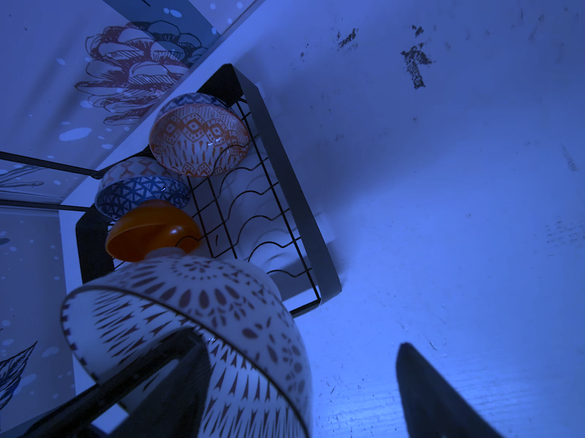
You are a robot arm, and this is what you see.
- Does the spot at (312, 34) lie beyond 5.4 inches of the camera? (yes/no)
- Yes
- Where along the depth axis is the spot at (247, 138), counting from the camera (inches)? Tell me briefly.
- Looks like 12.9 inches.
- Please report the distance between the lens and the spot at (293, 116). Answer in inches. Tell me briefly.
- Approximately 13.0 inches.
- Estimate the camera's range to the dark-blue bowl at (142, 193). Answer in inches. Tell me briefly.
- About 13.8 inches.
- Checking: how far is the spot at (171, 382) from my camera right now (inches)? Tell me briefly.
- 3.0 inches or so.
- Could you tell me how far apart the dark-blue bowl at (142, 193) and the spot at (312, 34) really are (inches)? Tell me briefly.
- The distance is about 12.1 inches.
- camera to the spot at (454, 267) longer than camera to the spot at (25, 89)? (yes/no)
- No
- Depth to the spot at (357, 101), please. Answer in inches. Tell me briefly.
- Approximately 11.3 inches.
